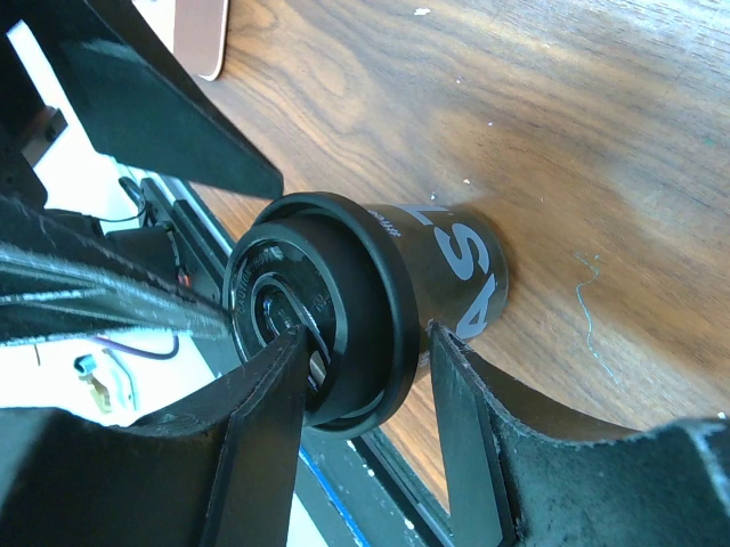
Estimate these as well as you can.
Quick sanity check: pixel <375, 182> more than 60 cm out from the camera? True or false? False
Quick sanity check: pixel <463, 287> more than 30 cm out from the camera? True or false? False
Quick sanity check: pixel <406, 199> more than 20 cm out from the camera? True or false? True
